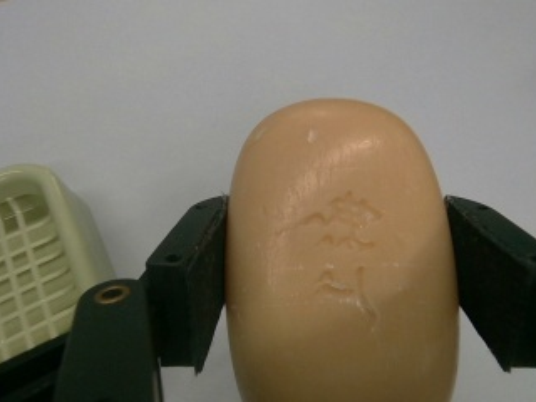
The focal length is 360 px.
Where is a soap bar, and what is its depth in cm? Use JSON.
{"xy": [344, 300], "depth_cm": 7.3}
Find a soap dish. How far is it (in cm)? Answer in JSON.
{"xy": [25, 258], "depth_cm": 16.3}
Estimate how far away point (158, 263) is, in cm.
6.6
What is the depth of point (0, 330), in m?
0.15
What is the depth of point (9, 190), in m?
0.17
